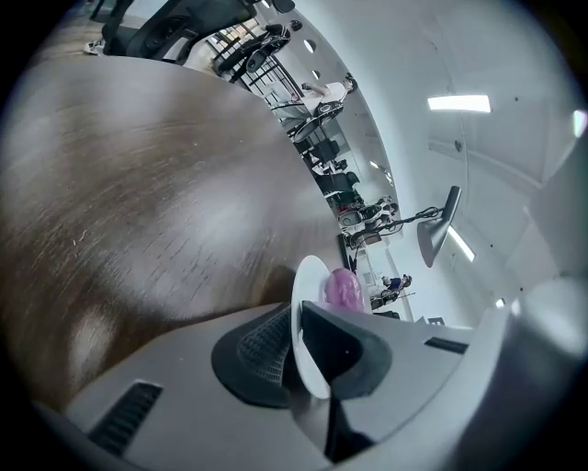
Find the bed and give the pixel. bed not found
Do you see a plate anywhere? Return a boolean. true
